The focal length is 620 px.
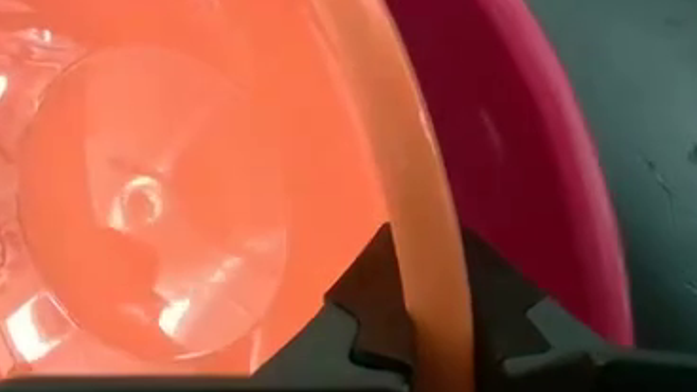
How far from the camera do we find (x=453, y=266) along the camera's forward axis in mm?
74

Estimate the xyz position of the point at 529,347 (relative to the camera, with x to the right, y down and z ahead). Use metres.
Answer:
(0.018, 0.015, 0.064)

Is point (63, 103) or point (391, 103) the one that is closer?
point (391, 103)

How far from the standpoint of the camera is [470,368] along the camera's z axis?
0.229 feet

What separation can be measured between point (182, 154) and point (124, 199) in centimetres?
1.9

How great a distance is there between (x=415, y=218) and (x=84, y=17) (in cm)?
10.5

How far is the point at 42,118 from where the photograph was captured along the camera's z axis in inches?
5.80

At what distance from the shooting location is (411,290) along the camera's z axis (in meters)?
0.074

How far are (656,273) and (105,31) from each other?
18.7cm

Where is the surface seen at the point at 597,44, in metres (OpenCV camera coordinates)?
(0.096, -0.058, 0.232)

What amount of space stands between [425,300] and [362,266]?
0.046 feet

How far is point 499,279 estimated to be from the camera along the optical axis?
81 millimetres

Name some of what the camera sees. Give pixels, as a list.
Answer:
- red bowl (531, 163)

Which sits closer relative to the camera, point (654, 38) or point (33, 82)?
point (33, 82)

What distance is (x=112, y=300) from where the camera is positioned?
5.85 inches

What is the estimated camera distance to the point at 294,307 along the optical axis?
0.435ft

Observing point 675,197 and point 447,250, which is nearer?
point 447,250

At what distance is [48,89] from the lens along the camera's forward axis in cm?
14.6
